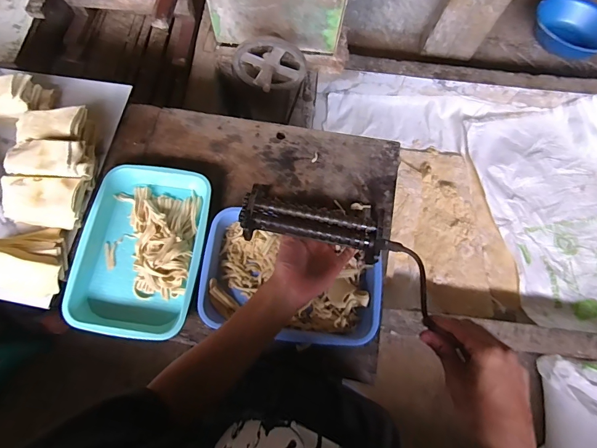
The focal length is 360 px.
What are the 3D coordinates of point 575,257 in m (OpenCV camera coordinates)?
(1.122, 0.132, 1.550)

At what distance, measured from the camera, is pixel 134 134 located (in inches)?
30.08

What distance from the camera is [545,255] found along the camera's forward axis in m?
1.54

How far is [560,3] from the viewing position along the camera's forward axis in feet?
6.10

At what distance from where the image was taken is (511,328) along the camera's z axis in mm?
1311

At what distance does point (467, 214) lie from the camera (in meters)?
1.56

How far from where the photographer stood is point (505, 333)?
4.314 ft

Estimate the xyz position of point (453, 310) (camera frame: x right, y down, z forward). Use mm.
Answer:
(616, 341, 1520)

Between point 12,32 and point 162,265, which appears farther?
point 12,32

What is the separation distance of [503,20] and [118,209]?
223.2 centimetres

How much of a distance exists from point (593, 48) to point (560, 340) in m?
1.48

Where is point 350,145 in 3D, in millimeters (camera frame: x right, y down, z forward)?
(108, -169, 769)

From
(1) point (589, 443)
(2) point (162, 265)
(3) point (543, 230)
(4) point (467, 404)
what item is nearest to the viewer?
(4) point (467, 404)

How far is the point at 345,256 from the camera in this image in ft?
1.70

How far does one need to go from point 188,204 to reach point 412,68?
4.274 ft

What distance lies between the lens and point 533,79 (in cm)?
156.5

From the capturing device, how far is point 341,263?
507 millimetres

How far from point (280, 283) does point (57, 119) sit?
1.785 feet

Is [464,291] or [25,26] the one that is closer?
[25,26]

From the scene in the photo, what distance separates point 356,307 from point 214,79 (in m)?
0.77

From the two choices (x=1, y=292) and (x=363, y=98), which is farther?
(x=363, y=98)

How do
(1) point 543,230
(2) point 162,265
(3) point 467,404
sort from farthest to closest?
(1) point 543,230, (2) point 162,265, (3) point 467,404

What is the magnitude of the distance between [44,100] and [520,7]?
2.36m
